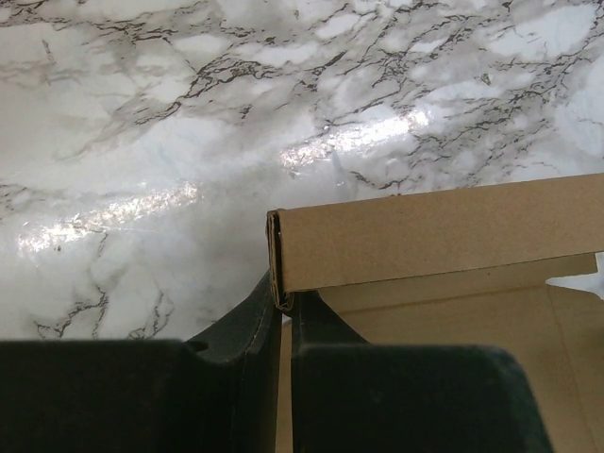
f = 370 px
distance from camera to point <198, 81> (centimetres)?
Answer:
Roughly 16.8cm
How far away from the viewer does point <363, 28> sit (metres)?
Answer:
Roughly 0.184m
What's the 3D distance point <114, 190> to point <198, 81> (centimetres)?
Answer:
Roughly 6.2cm
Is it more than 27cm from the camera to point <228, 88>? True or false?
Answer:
False
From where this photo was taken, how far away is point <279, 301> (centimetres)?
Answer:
Roughly 10.2cm
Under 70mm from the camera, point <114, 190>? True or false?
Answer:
False
